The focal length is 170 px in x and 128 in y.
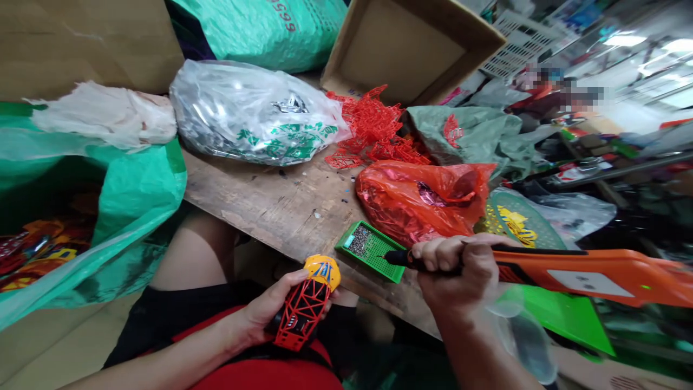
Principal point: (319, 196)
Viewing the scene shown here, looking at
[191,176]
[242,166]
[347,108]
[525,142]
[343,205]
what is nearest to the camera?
[191,176]

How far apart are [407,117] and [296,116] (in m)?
0.34

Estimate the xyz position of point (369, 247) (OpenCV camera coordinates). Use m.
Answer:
(0.101, 0.138, 0.347)

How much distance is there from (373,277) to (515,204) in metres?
0.60

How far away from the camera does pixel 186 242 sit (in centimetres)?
32.1

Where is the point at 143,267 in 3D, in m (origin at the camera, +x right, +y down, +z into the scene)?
(-0.472, 0.254, 0.459)

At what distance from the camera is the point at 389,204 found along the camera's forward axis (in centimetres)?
37.8

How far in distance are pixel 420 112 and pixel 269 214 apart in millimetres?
533

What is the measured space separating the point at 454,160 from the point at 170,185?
26.00 inches

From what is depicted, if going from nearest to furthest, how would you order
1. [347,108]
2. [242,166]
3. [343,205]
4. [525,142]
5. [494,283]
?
[494,283]
[242,166]
[343,205]
[347,108]
[525,142]

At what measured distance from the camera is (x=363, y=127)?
42.3 centimetres

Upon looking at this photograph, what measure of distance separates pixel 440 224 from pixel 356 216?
157 mm

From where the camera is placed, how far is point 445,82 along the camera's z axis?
0.58 meters

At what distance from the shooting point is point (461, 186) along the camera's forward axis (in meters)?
0.45

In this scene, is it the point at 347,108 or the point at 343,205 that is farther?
the point at 347,108

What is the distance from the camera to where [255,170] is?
14.32 inches

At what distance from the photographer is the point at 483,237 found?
0.561 feet

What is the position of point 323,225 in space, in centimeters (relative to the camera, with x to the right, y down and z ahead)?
(0.8, 8.0, 35.2)

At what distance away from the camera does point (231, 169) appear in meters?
0.34

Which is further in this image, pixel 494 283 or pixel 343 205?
pixel 343 205

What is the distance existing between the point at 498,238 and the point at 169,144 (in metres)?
0.49

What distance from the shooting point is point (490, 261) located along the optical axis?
15.3cm
